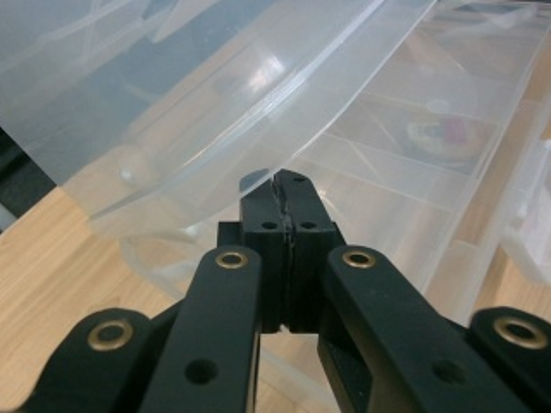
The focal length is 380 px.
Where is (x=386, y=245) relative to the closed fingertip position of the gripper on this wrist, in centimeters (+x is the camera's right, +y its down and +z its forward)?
(8.8, 2.9, 19.8)

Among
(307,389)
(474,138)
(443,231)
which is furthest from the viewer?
(474,138)

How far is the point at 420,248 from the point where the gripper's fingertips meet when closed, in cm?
22.6

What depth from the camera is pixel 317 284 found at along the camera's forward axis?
8.9 cm

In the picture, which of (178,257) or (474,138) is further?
(474,138)

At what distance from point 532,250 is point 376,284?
0.202 meters

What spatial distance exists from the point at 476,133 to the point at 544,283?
0.640ft

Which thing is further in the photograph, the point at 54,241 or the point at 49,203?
the point at 49,203

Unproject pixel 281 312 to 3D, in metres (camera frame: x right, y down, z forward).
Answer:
(0.001, 0.026, 0.091)

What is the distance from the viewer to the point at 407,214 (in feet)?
1.072

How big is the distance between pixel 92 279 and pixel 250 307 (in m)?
0.312

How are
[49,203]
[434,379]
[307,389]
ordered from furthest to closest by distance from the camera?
[49,203] > [307,389] > [434,379]

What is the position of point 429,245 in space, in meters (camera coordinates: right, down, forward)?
(0.121, 0.031, 0.305)

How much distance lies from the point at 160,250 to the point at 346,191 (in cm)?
17.8

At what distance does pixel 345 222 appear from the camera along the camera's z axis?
0.328 metres

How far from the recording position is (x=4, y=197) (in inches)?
55.58

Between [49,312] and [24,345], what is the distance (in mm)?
30

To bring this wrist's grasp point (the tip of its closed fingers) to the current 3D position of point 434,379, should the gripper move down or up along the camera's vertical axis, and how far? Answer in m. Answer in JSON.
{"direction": "down", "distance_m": 0.020}

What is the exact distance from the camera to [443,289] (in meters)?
0.280

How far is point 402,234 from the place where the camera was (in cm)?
31.4

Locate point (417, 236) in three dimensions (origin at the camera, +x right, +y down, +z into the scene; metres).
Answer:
(0.114, 0.024, 0.312)

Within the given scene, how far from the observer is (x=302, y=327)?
0.300 ft

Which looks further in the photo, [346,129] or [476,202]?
[346,129]

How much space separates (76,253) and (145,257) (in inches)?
3.03

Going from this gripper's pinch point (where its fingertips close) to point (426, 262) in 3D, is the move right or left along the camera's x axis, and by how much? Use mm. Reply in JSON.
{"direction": "right", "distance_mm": 114}

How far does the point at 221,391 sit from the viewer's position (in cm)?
4.7

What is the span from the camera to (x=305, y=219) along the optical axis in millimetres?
92
